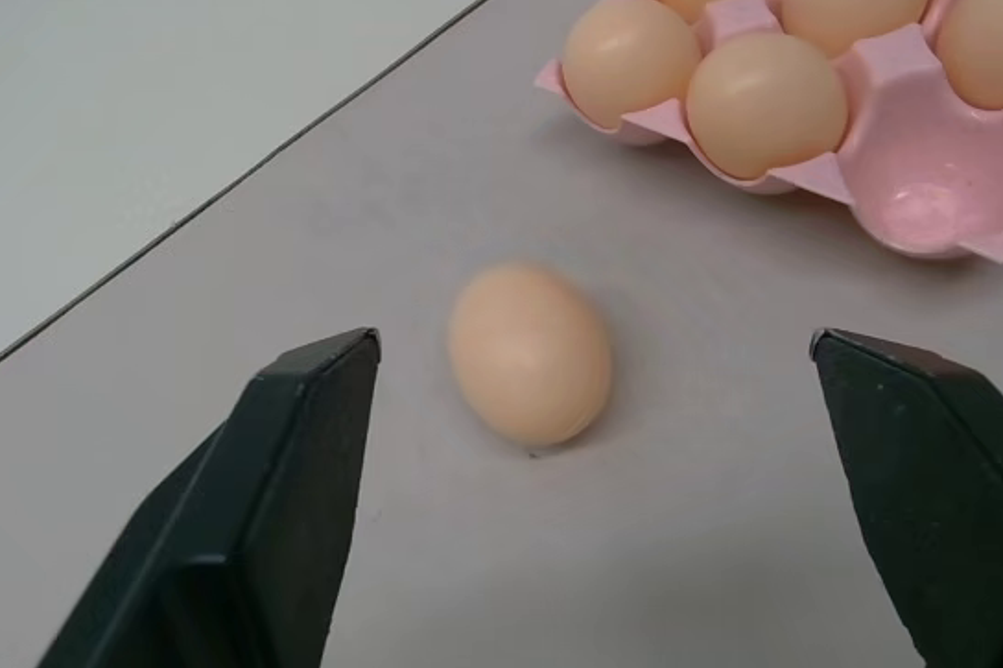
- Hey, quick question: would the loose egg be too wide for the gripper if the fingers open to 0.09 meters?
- No.
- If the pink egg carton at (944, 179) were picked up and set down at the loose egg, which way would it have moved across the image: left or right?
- Left.
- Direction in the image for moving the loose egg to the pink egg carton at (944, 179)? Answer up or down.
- Up.
